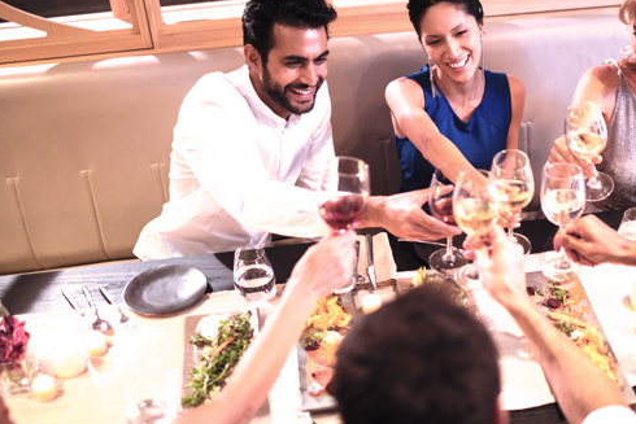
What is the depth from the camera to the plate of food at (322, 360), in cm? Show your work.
Edges: (332, 294), (311, 410)
Actual size across the view ≈ 26.7 cm
Size in the image = sqrt((332 - 311)^2 + (410 - 294)^2) = 118 px
Focal length ≈ 690 px
Depth = focal length * actual size / size in the image = 690 * 26.7 / 118 = 156.1 cm
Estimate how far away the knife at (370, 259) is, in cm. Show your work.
Edges: (367, 234), (372, 290)
Actual size across the view ≈ 15.1 cm
Size in the image = sqrt((372 - 367)^2 + (290 - 234)^2) = 56 px
Depth = focal length * actual size / size in the image = 690 * 15.1 / 56 = 186.1 cm
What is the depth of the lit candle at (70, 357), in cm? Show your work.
Edges: (65, 330), (65, 379)
Actual size across the view ≈ 10.7 cm
Size in the image = 379 - 330 = 49 px
Depth = focal length * actual size / size in the image = 690 * 10.7 / 49 = 150.7 cm
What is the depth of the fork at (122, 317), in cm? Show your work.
Edges: (98, 287), (135, 331)
Actual size across the view ≈ 14.0 cm
Size in the image = sqrt((135 - 98)^2 + (331 - 287)^2) = 57 px
Depth = focal length * actual size / size in the image = 690 * 14.0 / 57 = 169.5 cm
